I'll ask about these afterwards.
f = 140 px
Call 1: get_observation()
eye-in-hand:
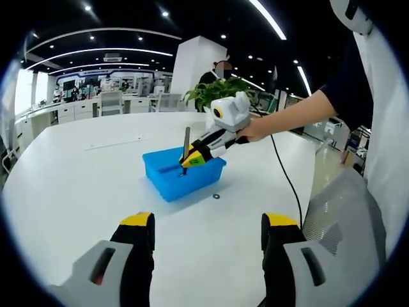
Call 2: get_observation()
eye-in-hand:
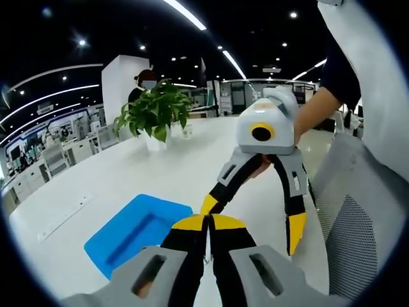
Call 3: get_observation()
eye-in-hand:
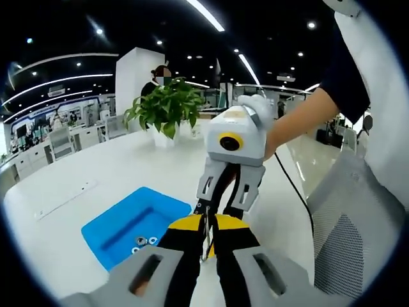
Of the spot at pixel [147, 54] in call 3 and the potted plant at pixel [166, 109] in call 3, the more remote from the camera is the spot at pixel [147, 54] in call 3.
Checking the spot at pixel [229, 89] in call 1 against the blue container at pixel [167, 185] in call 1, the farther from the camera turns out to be the spot at pixel [229, 89] in call 1.
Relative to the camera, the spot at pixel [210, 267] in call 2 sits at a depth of 14.2 cm.
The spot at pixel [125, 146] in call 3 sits 68.8 cm from the camera.
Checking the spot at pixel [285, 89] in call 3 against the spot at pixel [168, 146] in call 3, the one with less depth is the spot at pixel [168, 146] in call 3.
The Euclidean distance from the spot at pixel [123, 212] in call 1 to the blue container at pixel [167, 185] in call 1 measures 10.1 cm.
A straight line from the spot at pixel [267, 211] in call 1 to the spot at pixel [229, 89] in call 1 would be 59.4 cm long.
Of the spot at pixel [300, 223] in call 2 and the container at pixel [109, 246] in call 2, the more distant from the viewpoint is the container at pixel [109, 246] in call 2.
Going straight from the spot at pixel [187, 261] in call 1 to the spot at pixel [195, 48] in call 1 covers 382.4 cm.
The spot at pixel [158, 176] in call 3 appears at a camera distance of 39.3 cm.
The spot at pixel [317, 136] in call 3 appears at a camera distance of 400.7 cm.
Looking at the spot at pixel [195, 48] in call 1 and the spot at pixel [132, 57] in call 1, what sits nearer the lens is the spot at pixel [195, 48] in call 1.
